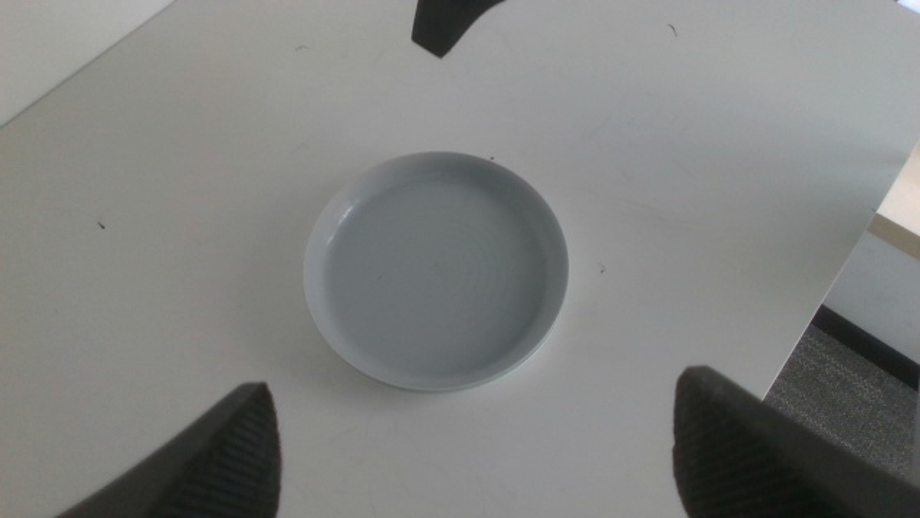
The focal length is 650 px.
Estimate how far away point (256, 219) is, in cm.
52.8
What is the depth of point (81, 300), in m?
0.483
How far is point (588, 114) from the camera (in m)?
0.555
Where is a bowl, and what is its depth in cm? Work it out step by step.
Pixel: (436, 269)
Opposite edges: (304, 271), (568, 271)
Apparent size = 568 − 304 = 264 px
True size ≈ 18.1 cm
Depth = focal length × true size ÷ apparent size = 650 × 18.1 ÷ 264 = 44.6 cm
